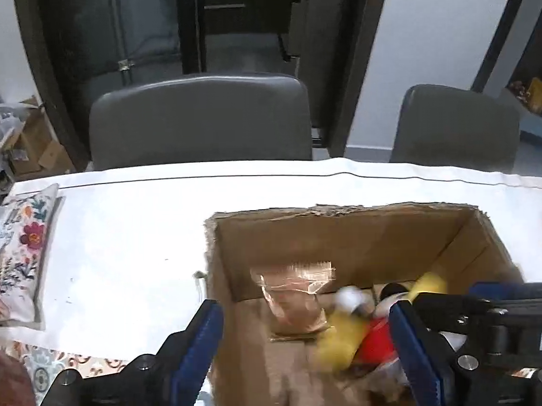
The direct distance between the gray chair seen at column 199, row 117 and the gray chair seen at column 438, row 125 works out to 42.8 cm.
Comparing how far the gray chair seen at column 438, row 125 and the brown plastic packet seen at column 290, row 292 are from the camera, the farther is the gray chair.
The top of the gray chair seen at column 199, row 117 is 10.3 cm above the tabletop.
